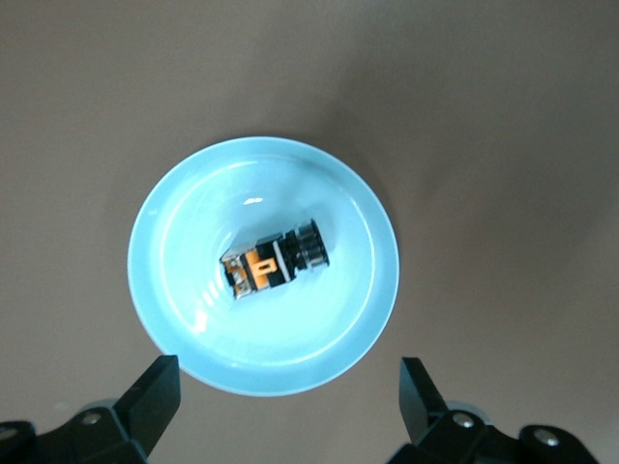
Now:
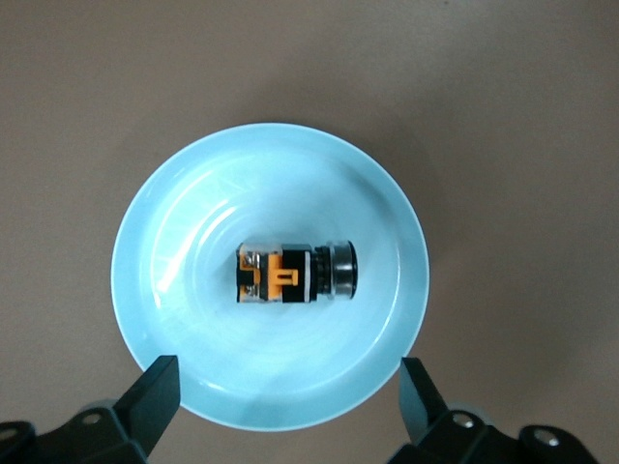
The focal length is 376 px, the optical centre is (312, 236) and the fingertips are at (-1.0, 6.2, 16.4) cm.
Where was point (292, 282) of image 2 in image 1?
[271, 270]
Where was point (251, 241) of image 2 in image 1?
[236, 243]
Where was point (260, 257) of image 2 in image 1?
[240, 258]
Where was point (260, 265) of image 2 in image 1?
[242, 264]
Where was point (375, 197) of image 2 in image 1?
[328, 175]
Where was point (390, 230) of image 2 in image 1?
[347, 196]
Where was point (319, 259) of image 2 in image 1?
[289, 242]
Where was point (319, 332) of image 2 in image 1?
[315, 302]
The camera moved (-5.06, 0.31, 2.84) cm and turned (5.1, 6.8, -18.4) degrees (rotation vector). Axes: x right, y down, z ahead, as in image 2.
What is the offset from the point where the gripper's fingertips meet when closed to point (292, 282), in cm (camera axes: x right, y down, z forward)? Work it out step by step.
Match in image 1: (271, 270)
Lens distortion: small
Without the rotation = (271, 270) rotated by (-5.1, -6.8, 18.4) degrees = (211, 282)
Disparity in x = 211 - 292 = -81 px
Pixels from centre = 211 - 312 = -101 px
Depth = (focal length × move right - pixels from centre × move ahead) / disparity = (376 × (-5.06) - (-101) × 2.84) / (-81) = (-1902.56 - (-286.84)) / (-81) = -1615.72 / (-81) = 19.9 cm
Right of the camera = (x - centre x) × depth / focal length = (292 - 312) × 19.9 / 376 = -1.1 cm
Down from the camera = (y - centre y) × depth / focal length = (282 - 236) × 19.9 / 376 = 2.4 cm
Offset = (right, down, depth) - fingertips = (-1.1, 2.4, 19.9) - (-1.0, 6.2, 16.4) = (-0.1, -3.8, 3.5) cm
Between the fingers? no
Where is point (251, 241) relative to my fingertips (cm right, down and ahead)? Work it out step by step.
Match in image 1: (236, 243)
Lens distortion: small
Without the rotation = (236, 243) rotated by (-5.1, -6.8, 18.4) degrees = (185, 244)
Disparity in x = 185 - 251 = -66 px
Pixels from centre = 185 - 312 = -127 px
Depth = (focal length × move right - pixels from centre × move ahead) / disparity = (376 × (-5.06) - (-127) × 2.84) / (-66) = (-1902.56 - (-360.68)) / (-66) = -1541.88 / (-66) = 23.4 cm
Right of the camera = (x - centre x) × depth / focal length = (251 - 312) × 23.4 / 376 = -3.8 cm
Down from the camera = (y - centre y) × depth / focal length = (241 - 236) × 23.4 / 376 = 0.3 cm
Offset = (right, down, depth) - fingertips = (-3.8, 0.3, 23.4) - (-1.0, 6.2, 16.4) = (-2.8, -5.9, 7.0) cm
Between the fingers? no
